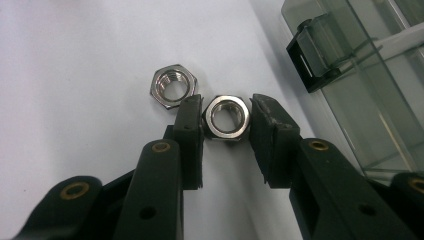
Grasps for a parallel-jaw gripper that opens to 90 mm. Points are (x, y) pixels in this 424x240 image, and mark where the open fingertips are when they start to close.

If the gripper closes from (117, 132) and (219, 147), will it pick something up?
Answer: No

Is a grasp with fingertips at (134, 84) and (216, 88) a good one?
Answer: Yes

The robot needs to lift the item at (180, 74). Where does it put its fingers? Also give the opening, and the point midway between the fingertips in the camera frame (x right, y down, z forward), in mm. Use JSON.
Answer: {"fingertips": [[134, 109], [213, 71]], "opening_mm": 44, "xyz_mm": [-18, -15, 110]}

